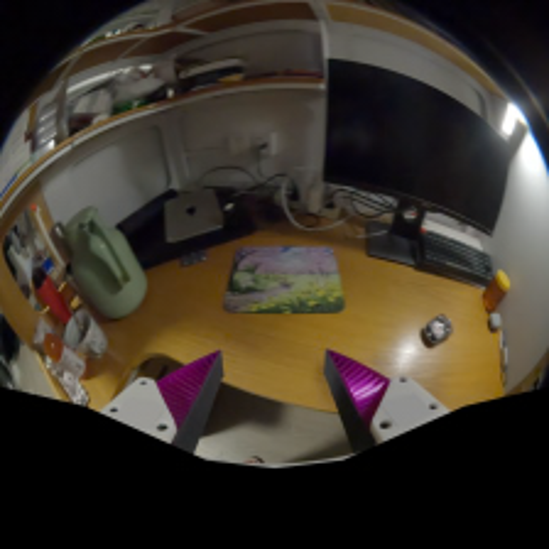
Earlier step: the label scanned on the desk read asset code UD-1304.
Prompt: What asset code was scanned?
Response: The scanned asset code was UD-1304.

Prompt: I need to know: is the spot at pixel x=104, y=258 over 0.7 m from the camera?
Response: No

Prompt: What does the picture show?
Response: A wide-angle view of a wooden desk with a monitor, a keyboard, a printed mat and a green jug, with two gripper fingers in front.

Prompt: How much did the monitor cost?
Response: I can't tell the monitor's price from the photo.

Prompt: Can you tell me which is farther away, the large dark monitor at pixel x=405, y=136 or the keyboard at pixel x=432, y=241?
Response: keyboard

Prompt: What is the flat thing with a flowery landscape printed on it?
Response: A mat, like a mouse pad

